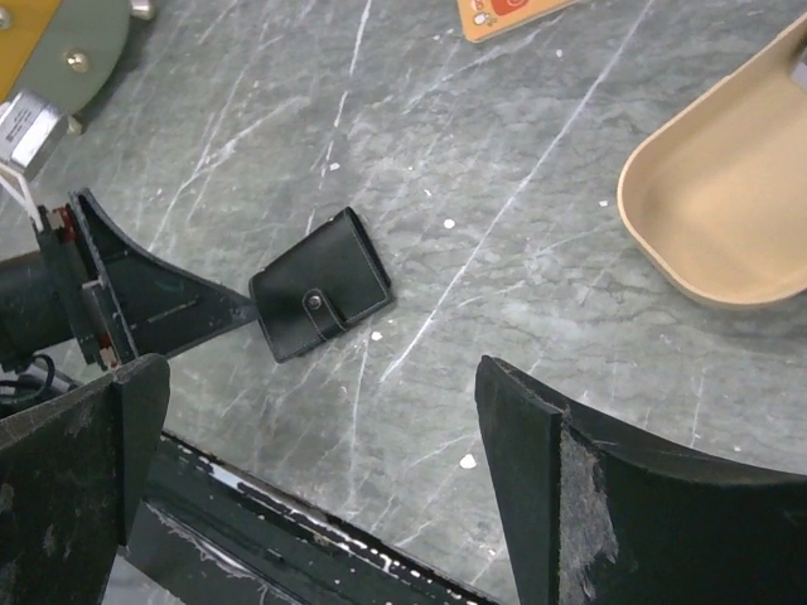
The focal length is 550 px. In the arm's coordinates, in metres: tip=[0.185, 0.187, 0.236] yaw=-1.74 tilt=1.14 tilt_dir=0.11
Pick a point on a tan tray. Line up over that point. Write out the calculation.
Tan tray: pixel (742, 188)
Spot straight below the gripper: (522, 389)
Offset right in the image ≈ 0.124 m
Offset up in the image ≈ 0.104 m
Image right, in the arm's axes = (cos(yaw), sin(yaw)) = (cos(-1.74), sin(-1.74)) = (-0.168, -0.986)
Image up, in the arm's axes = (-sin(yaw), cos(yaw)) = (0.986, -0.168)
Move = offset right * image right + offset up * image up = 0.124 * (-0.168, -0.986) + 0.104 * (0.986, -0.168) = (0.082, -0.140) m
New position = tip + move = (0.185, 0.187) + (0.082, -0.140) = (0.267, 0.047) m
Distance to move = sqrt(0.082^2 + (-0.140)^2) = 0.162 m
Lined up to begin with (within 0.02 m)? 0.162 >= 0.02, so no
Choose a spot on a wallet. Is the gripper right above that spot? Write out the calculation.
Wallet: pixel (322, 286)
Spot straight below the gripper: (522, 389)
Offset right in the image ≈ -0.139 m
Offset up in the image ≈ 0.078 m
Image right, in the arm's axes = (cos(yaw), sin(yaw)) = (cos(-1.74), sin(-1.74)) = (-0.168, -0.986)
Image up, in the arm's axes = (-sin(yaw), cos(yaw)) = (0.986, -0.168)
Move = offset right * image right + offset up * image up = -0.139 * (-0.168, -0.986) + 0.078 * (0.986, -0.168) = (0.100, 0.124) m
New position = tip + move = (0.185, 0.187) + (0.100, 0.124) = (0.285, 0.311) m
Distance to move = sqrt(0.100^2 + 0.124^2) = 0.159 m
Lined up (within 0.02 m)? 0.159 >= 0.02, so no
